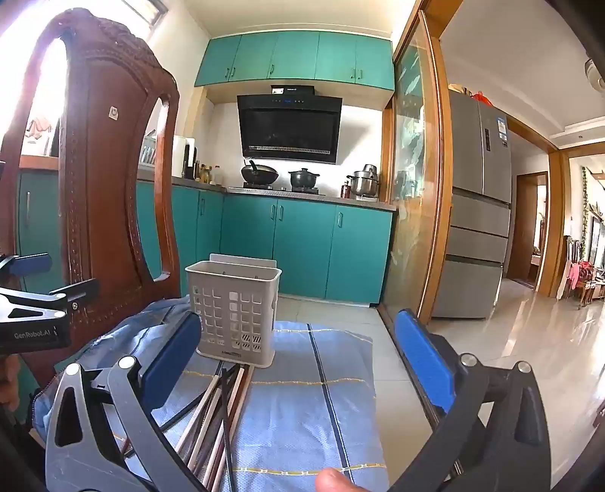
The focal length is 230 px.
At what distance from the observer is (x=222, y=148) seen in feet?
7.038

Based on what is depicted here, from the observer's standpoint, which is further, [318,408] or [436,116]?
[436,116]

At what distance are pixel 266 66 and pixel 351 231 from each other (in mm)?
1611

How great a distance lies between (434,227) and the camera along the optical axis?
0.968 meters

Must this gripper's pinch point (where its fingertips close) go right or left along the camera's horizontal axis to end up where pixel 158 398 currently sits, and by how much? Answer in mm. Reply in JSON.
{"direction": "left", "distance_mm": 52}

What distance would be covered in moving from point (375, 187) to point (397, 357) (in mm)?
1442

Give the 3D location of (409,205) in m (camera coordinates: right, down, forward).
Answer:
(0.702, -0.258, 1.360)

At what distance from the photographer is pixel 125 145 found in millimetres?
308

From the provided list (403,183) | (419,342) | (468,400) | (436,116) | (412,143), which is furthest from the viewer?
(403,183)

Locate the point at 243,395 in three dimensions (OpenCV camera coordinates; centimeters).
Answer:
(-7.8, 20.8, 26.9)

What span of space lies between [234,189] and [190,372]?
1573mm

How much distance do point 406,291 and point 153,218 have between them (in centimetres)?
138.8

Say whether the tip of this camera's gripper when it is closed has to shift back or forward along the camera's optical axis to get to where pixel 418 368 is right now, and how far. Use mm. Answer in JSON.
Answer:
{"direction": "back", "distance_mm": 52}

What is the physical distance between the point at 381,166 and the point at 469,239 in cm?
108.2

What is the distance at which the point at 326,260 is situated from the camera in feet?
5.598

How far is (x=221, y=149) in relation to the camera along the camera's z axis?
7.042 ft

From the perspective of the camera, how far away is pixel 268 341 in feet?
1.132

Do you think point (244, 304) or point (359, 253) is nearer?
point (244, 304)

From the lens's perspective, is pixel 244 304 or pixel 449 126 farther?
pixel 449 126

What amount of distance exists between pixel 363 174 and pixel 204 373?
1.955m

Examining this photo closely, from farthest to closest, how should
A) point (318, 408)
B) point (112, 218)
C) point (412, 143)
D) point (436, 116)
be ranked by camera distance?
point (412, 143)
point (436, 116)
point (112, 218)
point (318, 408)

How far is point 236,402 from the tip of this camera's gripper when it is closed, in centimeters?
22.9

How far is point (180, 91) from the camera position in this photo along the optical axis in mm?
1486

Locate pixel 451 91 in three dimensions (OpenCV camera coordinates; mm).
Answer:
(1215, -1231, 1259)

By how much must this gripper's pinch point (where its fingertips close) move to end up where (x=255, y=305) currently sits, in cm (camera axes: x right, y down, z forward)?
(-6.6, 5.0, 19.8)

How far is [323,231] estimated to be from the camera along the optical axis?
1678 millimetres

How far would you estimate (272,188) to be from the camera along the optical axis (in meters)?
2.001
